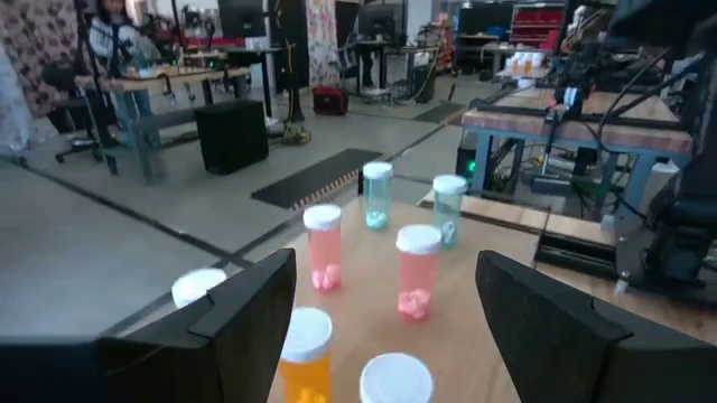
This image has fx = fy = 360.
The depth of the orange bottle @ <304, 353> is 0.15 m.
From the viewpoint of this photo, pixel <513, 152> is 2.59 m away.
In camera coordinates, the white cap @ <394, 378> has a depth of 0.13 m.
